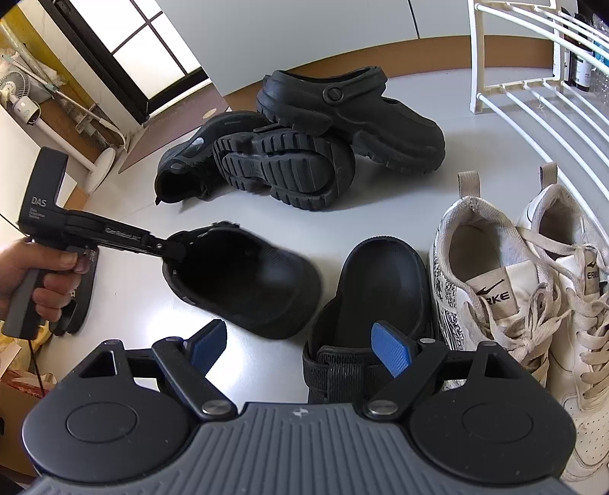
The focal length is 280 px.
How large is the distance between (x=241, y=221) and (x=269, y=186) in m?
0.079

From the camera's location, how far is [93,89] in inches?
36.42

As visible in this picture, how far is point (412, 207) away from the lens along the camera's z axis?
35.1cm

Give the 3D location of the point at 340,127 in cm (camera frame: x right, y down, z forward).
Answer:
(4.6, -15.7, 31.0)

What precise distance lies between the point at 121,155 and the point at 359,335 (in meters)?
1.372

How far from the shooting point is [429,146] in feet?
1.028

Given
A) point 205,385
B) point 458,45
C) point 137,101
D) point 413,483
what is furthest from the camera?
point 137,101

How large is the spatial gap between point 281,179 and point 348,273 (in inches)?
7.05

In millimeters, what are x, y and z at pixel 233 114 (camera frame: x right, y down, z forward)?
(-132, -276, 480)

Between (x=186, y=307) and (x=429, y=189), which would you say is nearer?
(x=429, y=189)

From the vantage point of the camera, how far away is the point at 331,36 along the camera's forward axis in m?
0.456

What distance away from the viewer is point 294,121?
30.4 centimetres

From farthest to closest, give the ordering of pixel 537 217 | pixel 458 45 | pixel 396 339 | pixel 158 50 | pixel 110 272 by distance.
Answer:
pixel 158 50 → pixel 110 272 → pixel 458 45 → pixel 537 217 → pixel 396 339

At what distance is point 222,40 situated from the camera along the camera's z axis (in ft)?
1.528

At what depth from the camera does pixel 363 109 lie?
11.50 inches

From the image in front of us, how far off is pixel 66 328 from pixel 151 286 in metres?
0.336

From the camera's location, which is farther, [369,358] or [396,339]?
[369,358]

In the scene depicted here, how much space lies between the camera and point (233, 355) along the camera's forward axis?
344 millimetres

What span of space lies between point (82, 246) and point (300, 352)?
24.9 cm

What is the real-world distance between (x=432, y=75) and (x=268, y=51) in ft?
1.222

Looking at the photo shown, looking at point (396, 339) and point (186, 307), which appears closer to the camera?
point (396, 339)

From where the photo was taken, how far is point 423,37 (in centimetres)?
42.4

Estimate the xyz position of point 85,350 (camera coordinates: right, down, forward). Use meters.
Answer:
(-0.498, 0.210, 0.482)
